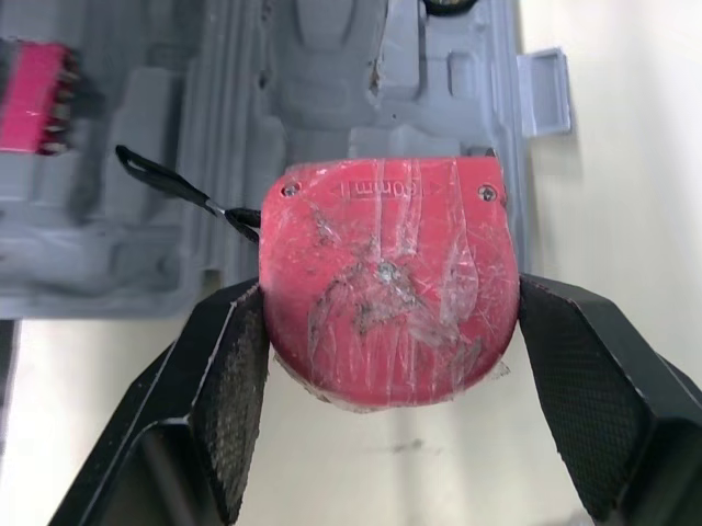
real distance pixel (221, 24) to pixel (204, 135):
53 millimeters
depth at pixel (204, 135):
174 millimeters
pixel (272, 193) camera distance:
101 millimeters
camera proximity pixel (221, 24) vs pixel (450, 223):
pixel (450, 223)
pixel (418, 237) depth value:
95 millimeters
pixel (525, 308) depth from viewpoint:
97 millimeters
